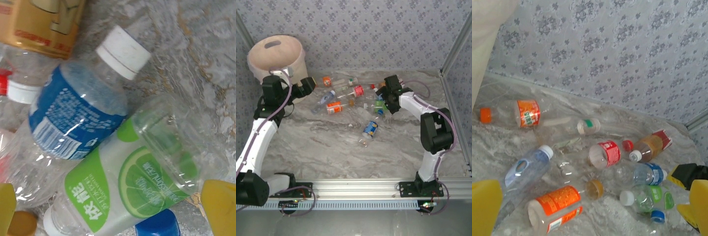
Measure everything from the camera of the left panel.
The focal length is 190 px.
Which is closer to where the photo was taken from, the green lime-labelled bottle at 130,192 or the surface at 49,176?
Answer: green lime-labelled bottle at 130,192
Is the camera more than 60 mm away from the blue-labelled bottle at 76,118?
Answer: yes
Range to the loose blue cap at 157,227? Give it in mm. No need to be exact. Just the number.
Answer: 126
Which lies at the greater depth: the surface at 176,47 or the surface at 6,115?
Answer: surface at 6,115
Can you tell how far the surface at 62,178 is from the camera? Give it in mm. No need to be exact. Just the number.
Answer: 141
